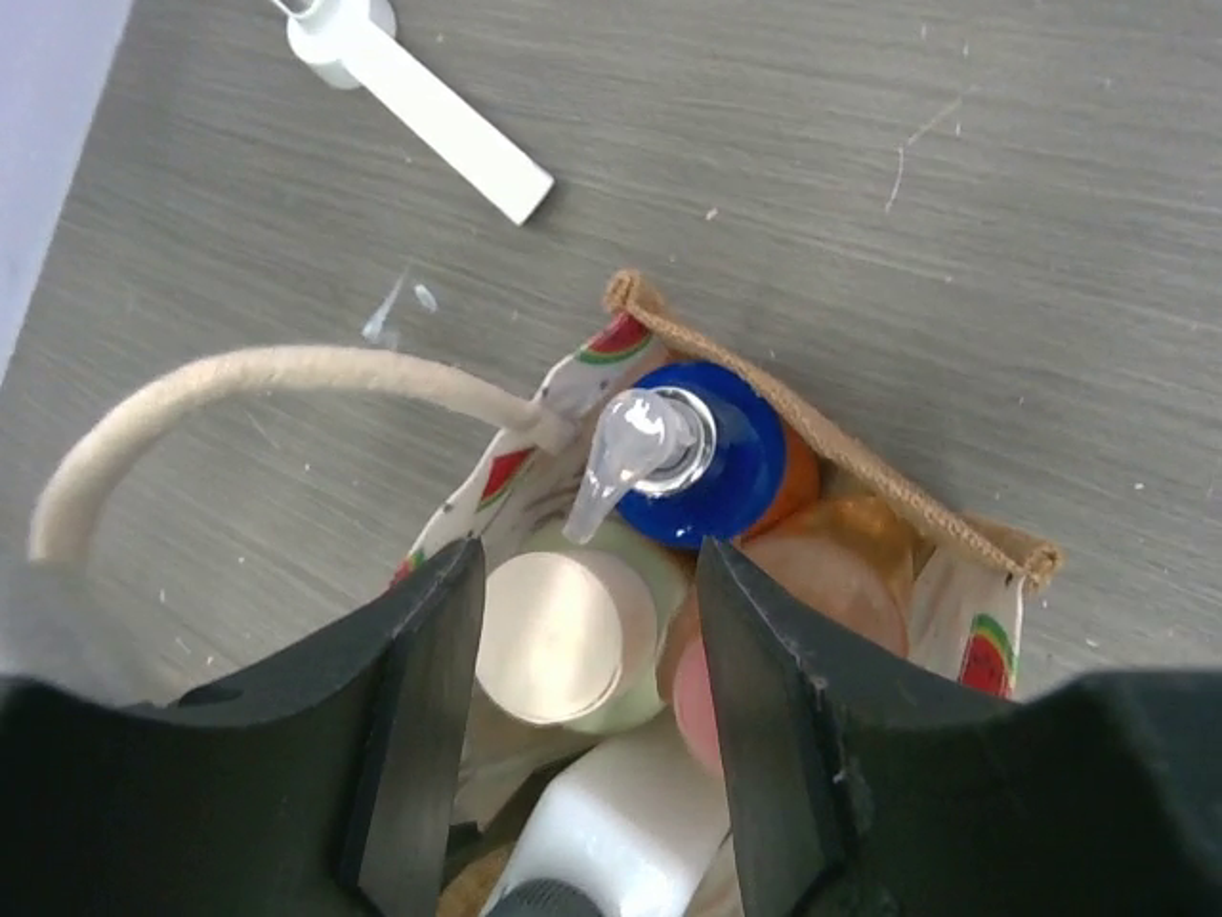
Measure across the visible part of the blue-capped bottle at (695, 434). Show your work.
True size ≈ 5.4 cm
Opposite edges: (690, 547), (699, 362)
Size in the image = √((699 - 690)² + (547 - 362)²) = 185 px
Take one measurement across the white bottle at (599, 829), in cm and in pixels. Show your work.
True size ≈ 4.5 cm
Opposite edges: (543, 798), (698, 883)
Size in the image = √((698 - 543)² + (883 - 798)²) = 177 px
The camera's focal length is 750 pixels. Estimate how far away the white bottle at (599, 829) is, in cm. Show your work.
Depth = focal length · true size / size in the image = 750 · 4.5 / 177 = 19.1 cm
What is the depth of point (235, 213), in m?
0.473
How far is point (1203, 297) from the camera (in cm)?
28.8
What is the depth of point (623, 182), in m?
0.379
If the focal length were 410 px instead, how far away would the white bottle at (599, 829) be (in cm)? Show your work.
Depth = focal length · true size / size in the image = 410 · 4.5 / 177 = 10.4 cm
